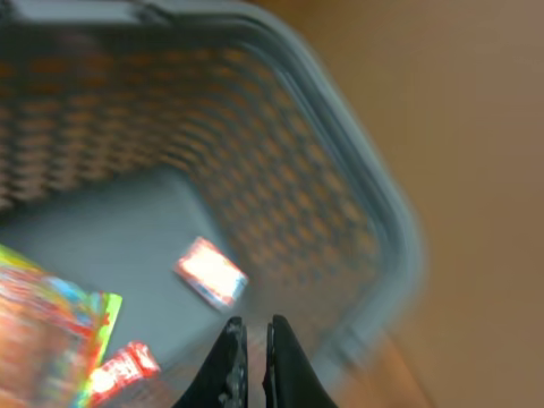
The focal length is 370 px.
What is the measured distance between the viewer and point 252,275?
1.611ft

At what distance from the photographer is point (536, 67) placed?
0.437 metres

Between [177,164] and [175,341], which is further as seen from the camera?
[177,164]

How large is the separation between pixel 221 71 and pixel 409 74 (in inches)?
12.31

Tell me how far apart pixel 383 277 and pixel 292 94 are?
0.620 feet

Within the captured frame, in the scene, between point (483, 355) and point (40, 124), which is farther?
point (483, 355)

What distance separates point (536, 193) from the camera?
477mm

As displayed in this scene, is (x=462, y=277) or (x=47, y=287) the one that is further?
(x=462, y=277)

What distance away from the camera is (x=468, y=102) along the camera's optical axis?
0.496 meters

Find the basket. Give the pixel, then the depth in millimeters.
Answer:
(359, 153), 339 millimeters

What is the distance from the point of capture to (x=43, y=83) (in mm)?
240

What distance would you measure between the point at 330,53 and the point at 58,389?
0.586 metres

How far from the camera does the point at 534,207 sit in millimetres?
483

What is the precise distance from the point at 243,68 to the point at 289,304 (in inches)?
10.31

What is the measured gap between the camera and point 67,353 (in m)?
0.348

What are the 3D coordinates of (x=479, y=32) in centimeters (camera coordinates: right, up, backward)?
(25.9, 21.4, -46.3)

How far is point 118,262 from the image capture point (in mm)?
423

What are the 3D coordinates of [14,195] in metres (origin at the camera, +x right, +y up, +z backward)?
(-0.249, 0.008, -0.344)
